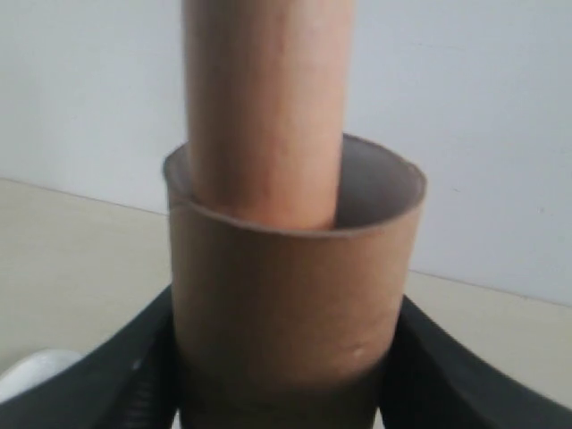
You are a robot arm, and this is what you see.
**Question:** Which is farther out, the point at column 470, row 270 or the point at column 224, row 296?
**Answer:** The point at column 470, row 270.

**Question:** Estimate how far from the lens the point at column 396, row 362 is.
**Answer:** 9.5 cm.

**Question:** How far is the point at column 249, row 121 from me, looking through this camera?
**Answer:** 6.8 cm.

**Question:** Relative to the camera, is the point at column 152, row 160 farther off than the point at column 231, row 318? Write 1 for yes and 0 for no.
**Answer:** 1

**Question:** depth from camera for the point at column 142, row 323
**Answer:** 9.2 cm.

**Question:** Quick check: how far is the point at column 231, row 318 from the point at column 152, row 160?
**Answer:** 51.5 cm.

